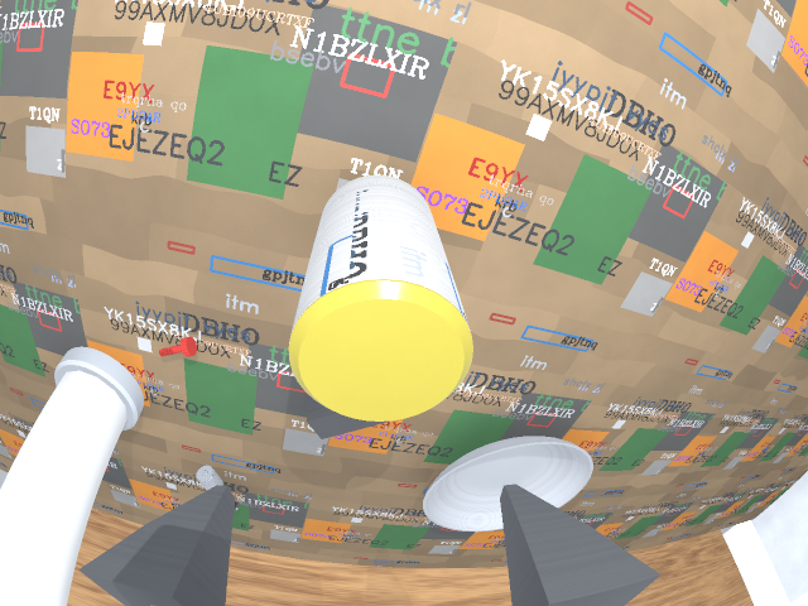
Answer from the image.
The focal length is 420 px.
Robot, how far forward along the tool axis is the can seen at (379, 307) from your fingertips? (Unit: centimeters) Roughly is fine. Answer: ~4 cm
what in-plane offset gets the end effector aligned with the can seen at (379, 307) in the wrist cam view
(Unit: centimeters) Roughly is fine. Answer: Right 1 cm; up 4 cm
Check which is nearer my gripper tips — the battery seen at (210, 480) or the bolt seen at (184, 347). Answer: The bolt
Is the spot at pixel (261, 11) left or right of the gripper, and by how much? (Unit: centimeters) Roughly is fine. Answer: Left 6 cm
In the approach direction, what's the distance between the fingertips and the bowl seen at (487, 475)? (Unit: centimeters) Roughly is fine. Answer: ~18 cm
